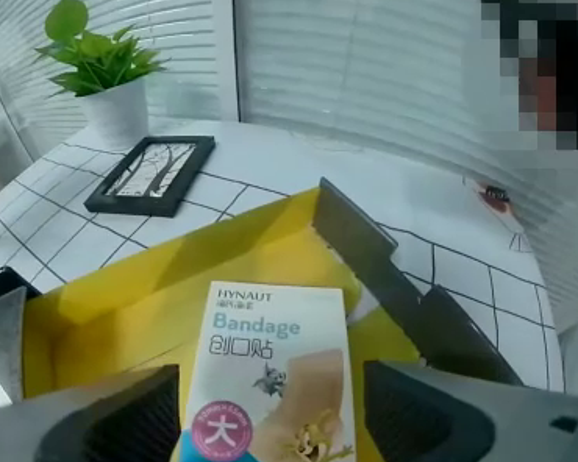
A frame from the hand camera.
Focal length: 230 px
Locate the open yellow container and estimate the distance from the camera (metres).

column 110, row 314, 0.143 m

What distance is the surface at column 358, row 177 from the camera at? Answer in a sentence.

It's 0.291 m away.

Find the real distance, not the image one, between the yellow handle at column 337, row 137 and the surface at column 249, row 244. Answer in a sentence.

I'd need a view that shows the yellow handle, and this one doesn't.

